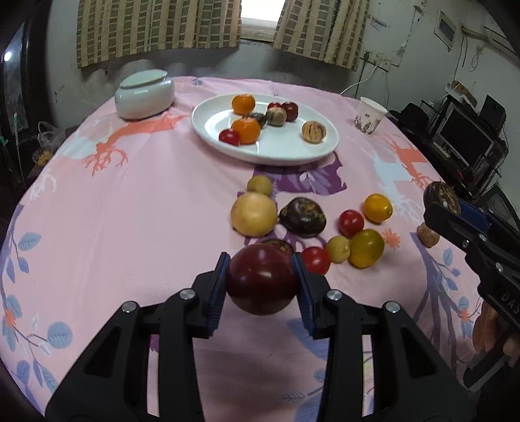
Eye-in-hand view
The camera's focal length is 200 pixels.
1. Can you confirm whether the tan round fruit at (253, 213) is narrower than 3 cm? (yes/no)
No.
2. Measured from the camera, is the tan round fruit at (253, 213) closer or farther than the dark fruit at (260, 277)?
Farther.
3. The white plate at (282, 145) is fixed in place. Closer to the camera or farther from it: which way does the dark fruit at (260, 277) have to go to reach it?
Farther.
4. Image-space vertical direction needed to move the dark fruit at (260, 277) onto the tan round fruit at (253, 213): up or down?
Up.
